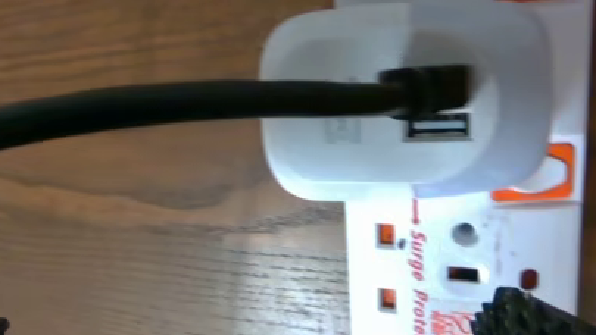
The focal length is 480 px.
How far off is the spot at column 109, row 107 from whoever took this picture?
58 millimetres.
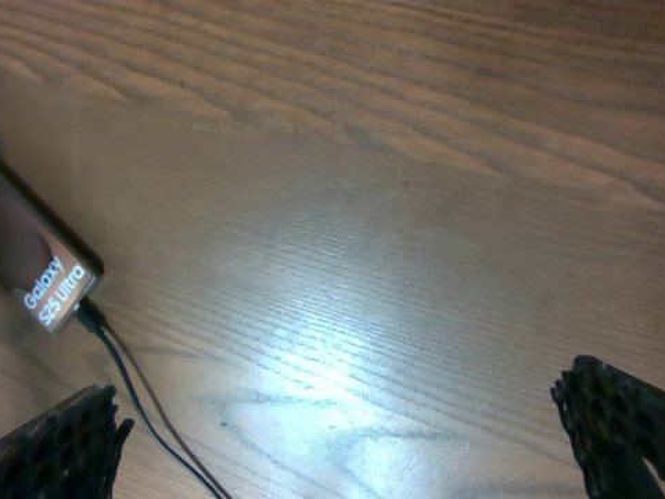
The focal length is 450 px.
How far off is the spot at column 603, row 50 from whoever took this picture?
261 millimetres.
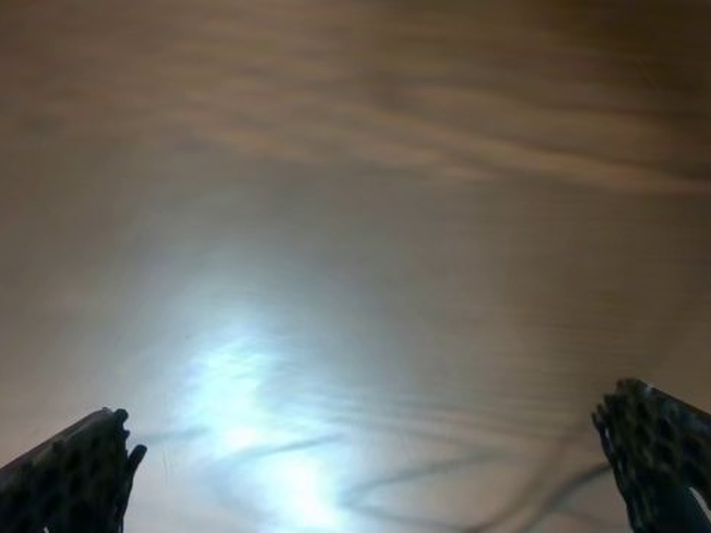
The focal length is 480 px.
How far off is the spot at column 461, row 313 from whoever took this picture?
309 millimetres.
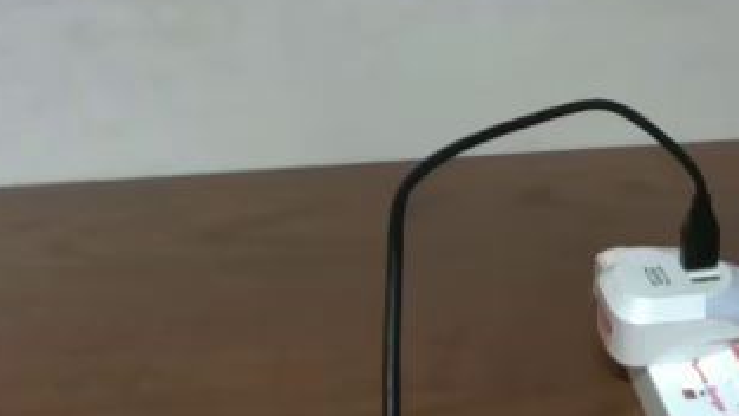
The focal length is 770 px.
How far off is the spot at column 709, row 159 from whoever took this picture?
587 millimetres.
